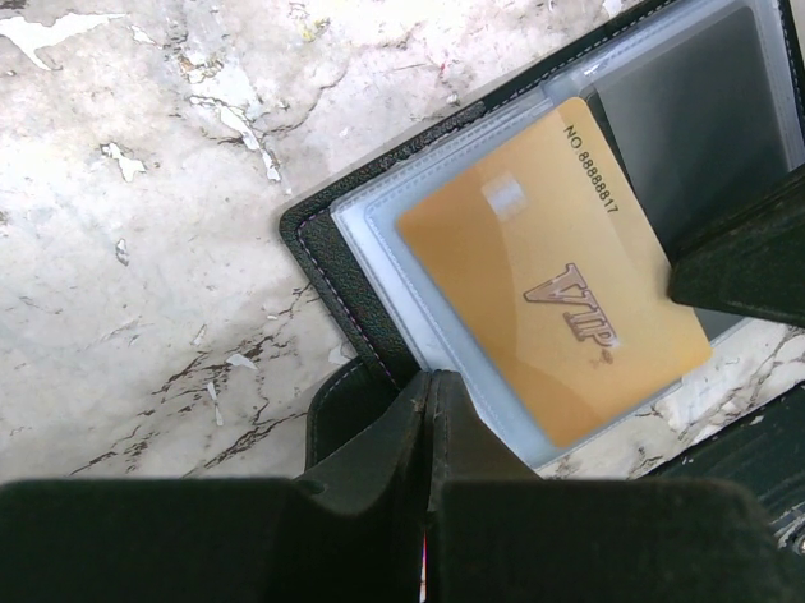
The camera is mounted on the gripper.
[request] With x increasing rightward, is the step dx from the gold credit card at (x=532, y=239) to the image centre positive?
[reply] no
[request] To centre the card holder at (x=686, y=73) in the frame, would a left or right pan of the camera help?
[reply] right
